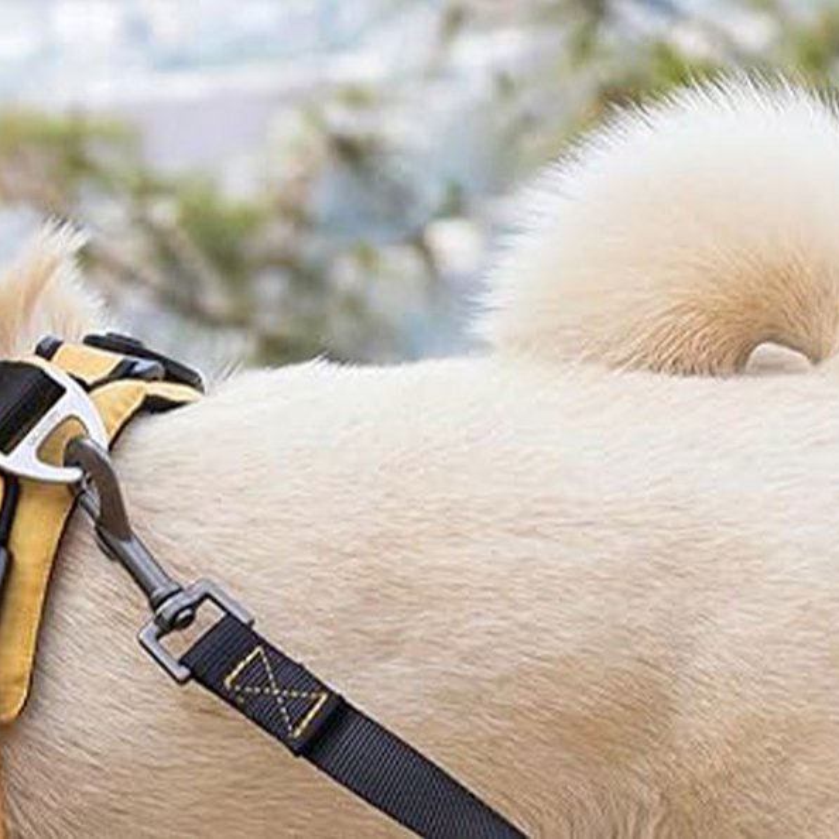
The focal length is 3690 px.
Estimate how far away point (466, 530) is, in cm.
96.8
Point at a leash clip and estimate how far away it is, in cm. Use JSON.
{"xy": [144, 560], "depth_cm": 96.2}
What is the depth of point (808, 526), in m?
0.964
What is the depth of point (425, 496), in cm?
97.5
